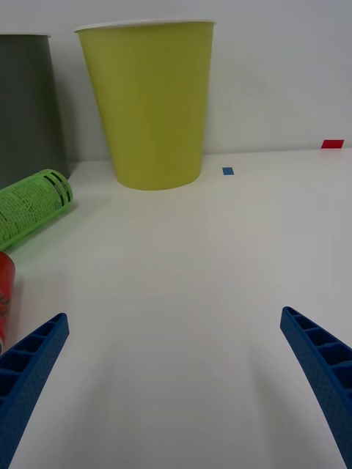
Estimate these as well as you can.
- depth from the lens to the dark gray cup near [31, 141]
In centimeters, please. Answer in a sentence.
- The camera depth at the dark gray cup near [31, 141] is 46.0 cm.
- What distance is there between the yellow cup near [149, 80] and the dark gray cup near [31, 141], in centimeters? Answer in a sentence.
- In the real scene, the yellow cup near [149, 80] and the dark gray cup near [31, 141] are separated by 21.9 cm, point to point.
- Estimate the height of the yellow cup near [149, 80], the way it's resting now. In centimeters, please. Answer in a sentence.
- The yellow cup near [149, 80] stands 22.5 cm high.
